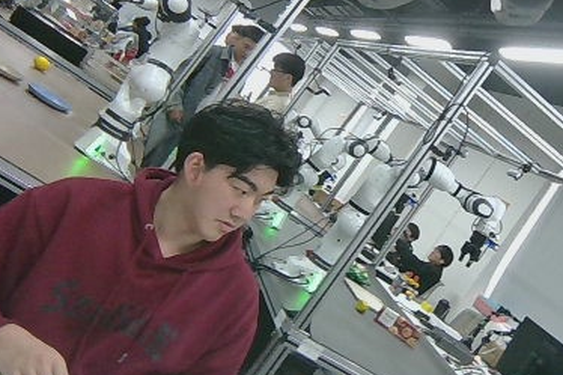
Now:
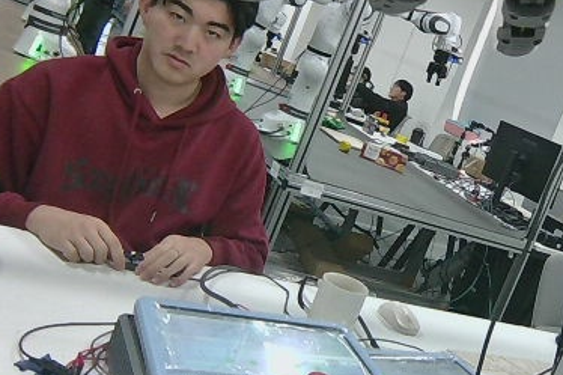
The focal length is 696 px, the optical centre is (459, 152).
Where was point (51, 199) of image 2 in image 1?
[27, 318]
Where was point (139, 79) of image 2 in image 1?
[155, 214]
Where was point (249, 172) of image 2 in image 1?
[237, 329]
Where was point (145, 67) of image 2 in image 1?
[168, 203]
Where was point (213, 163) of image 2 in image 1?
[201, 314]
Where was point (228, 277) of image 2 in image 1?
out of view
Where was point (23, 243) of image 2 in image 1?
out of view
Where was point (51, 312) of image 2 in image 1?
out of view
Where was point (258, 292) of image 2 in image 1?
out of view
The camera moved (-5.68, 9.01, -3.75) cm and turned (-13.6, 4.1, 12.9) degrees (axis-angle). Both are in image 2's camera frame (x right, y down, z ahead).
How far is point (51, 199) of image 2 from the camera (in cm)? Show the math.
In image 1: (27, 318)
Lens distortion: small
Corrected for the turn = (27, 318) rotated by (13.6, -4.1, -12.9) degrees = (7, 252)
Disparity in y = 252 - 199 = 53 px
Pixels from centre = 252 - 152 = 100 px
Depth = (focal length × move down - pixels from centre × move ahead) / disparity = (696 × 9.01 - 100 × (-3.75)) / 53 = (6270.96 - (-375)) / 53 = 6645.96 / 53 = 125.4 cm
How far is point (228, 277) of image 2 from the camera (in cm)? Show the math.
In image 1: out of view, so can't triangulate
Estimated depth ≈ 128.9 cm
